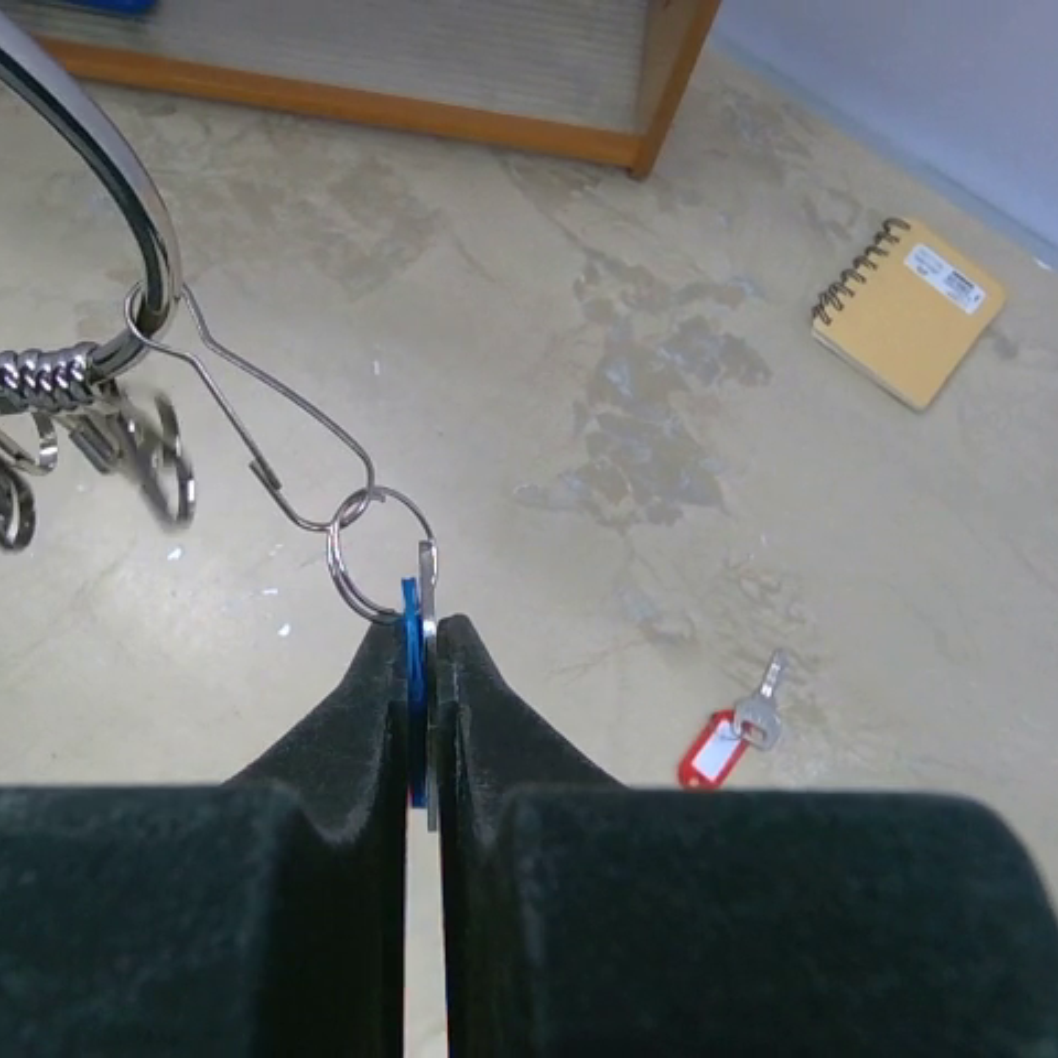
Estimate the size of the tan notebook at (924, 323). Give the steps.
True size ~ 8.3 cm
Edge pixels: (851, 267), (965, 354)
Apparent size = sqrt((965 - 851)**2 + (354 - 267)**2) = 143 px
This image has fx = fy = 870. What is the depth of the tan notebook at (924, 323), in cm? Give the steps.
Distance = focal length * true size / apparent size = 870 * 8.3 / 143 = 50.5 cm
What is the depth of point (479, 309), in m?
0.506
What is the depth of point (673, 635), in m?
0.457
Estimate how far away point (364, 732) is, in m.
0.092
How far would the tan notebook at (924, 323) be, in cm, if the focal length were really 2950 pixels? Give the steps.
Distance = focal length * true size / apparent size = 2950 * 8.3 / 143 = 171.2 cm
